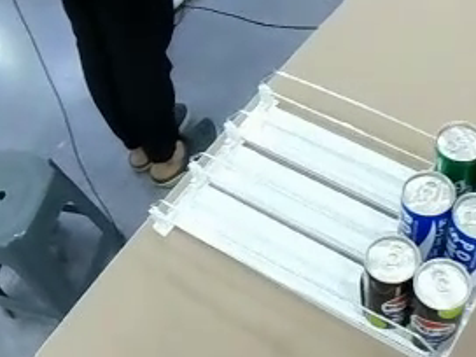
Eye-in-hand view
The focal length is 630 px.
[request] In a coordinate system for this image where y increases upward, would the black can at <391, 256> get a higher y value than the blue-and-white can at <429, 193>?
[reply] No.
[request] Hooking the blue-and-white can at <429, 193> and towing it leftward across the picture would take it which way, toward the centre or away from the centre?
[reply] Toward the centre.
